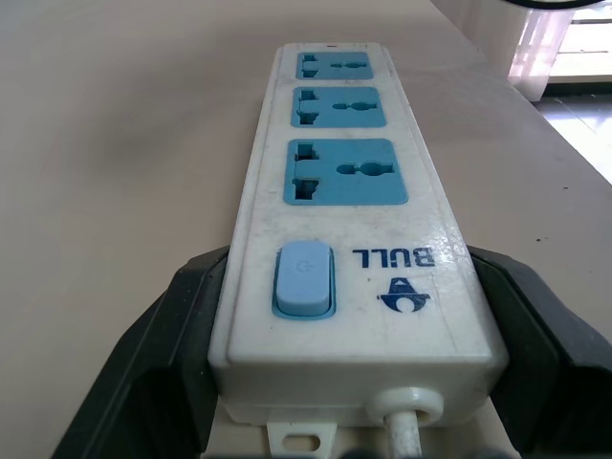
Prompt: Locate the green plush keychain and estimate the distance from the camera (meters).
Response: no green plush keychain visible

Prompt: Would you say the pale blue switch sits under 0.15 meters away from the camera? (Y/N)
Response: Y

